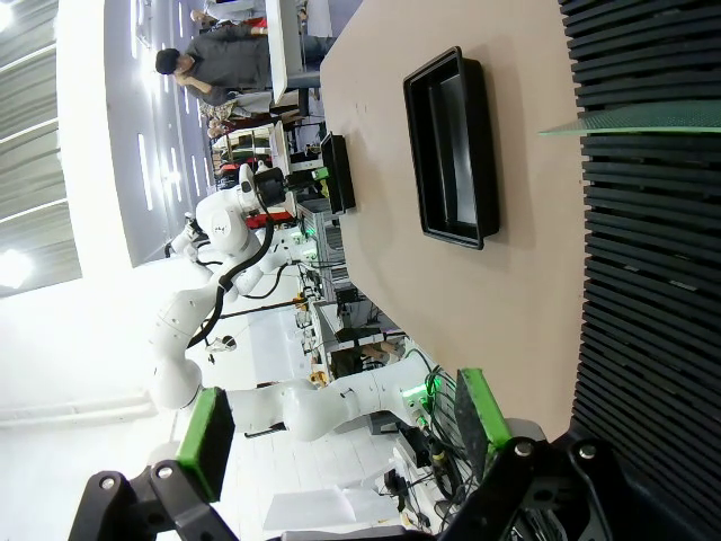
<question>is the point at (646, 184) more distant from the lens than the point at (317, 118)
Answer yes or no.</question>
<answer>No</answer>
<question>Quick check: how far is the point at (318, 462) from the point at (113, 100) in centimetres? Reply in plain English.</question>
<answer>Measured point to point, the point at (318, 462) and the point at (113, 100) are 443 cm apart.</answer>
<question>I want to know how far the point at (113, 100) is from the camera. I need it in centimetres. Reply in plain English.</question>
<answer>The range from the camera to the point at (113, 100) is 371 cm.</answer>
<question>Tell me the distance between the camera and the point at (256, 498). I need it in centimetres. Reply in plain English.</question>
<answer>As far as I can tell, the point at (256, 498) is 306 cm from the camera.</answer>
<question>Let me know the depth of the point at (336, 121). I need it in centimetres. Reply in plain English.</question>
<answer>The distance from the camera to the point at (336, 121) comes out to 91 cm.</answer>
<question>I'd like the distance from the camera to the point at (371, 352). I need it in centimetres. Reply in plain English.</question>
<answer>Looking through the camera, the point at (371, 352) is about 307 cm away.</answer>
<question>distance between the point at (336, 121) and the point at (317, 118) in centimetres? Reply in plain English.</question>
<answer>The straight-line distance between the point at (336, 121) and the point at (317, 118) is 416 cm.</answer>
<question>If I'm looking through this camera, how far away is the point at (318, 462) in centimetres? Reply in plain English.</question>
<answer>From the lens, the point at (318, 462) is about 348 cm away.</answer>
